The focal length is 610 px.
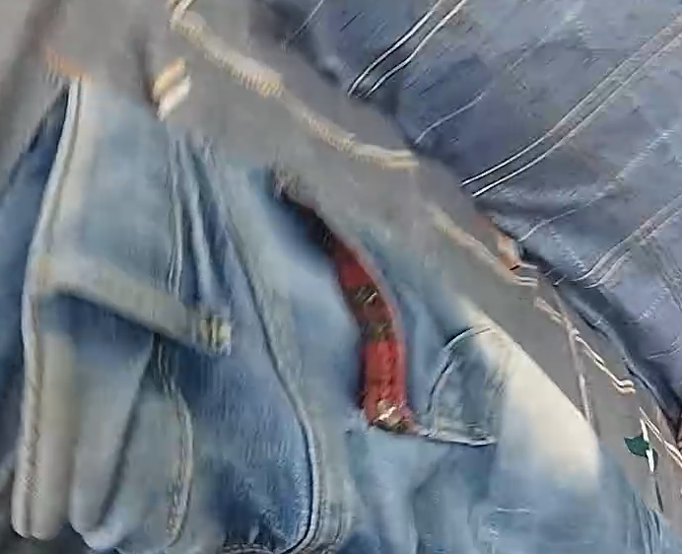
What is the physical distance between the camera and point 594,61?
18.90 inches

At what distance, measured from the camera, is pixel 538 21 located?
456 mm

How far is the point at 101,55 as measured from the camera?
0.291 metres

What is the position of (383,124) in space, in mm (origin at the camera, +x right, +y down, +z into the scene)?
(35, -126, 487)

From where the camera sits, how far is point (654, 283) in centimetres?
60.4

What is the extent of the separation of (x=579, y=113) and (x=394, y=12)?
7.45 inches

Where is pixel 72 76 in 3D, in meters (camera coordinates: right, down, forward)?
(-0.129, -0.107, 0.271)

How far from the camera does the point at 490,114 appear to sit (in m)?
0.506

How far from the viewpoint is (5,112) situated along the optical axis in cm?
23.1

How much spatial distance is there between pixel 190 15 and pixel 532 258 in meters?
0.392

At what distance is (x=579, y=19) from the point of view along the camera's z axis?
0.458 metres

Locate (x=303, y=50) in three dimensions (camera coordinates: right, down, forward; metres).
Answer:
(-0.027, -0.179, 0.450)

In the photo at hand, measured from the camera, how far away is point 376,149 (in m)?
0.451

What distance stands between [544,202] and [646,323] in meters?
0.202

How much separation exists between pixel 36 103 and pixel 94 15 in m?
0.084

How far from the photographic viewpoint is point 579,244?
23.09 inches

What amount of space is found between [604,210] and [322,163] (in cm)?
32.6
